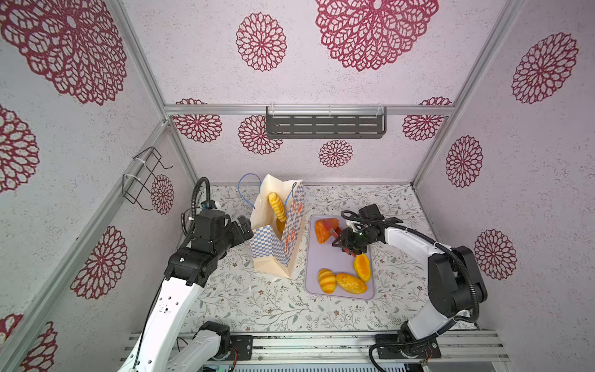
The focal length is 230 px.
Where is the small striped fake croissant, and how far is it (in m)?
(327, 279), 0.867 m
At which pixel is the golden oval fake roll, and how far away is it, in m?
(350, 284), 0.843 m
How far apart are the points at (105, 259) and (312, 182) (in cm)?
93.3
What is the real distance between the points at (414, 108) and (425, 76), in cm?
12.0
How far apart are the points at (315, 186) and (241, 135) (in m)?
0.455
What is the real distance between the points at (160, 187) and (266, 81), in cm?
61.0
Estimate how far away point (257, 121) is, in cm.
100.7
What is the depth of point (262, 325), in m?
0.799
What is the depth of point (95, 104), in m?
0.648
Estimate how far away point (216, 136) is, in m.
1.064
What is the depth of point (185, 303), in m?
0.442
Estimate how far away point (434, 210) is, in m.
1.146
